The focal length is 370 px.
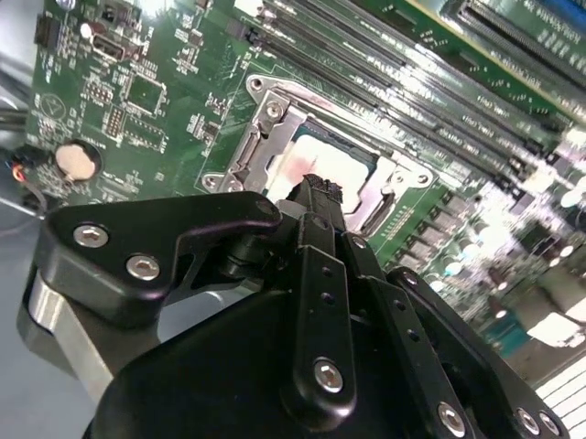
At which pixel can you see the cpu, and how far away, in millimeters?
(322, 158), 174 millimeters

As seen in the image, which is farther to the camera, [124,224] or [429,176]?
[429,176]

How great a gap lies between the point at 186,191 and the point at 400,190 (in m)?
0.11

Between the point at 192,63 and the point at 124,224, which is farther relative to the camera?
the point at 192,63

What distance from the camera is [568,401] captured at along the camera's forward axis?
18.5 centimetres

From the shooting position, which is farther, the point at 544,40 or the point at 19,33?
the point at 19,33

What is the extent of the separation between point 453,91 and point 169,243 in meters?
0.14

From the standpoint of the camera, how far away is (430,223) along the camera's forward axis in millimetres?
193

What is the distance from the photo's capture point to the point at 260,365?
0.07m

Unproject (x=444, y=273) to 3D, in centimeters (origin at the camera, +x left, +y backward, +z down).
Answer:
(-8.9, -21.1, 3.3)

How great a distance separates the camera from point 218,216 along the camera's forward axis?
0.313 feet

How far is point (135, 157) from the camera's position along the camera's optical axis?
18.9 centimetres

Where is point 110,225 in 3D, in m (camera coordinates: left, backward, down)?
(0.037, -0.073, 0.002)

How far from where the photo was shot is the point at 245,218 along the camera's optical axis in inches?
3.99

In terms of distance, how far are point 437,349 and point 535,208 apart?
12.8 centimetres

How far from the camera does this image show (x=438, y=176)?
0.18 m

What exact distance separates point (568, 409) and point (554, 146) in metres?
0.13

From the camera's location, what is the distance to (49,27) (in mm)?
158

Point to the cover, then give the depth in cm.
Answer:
(266,128), 17.3 cm
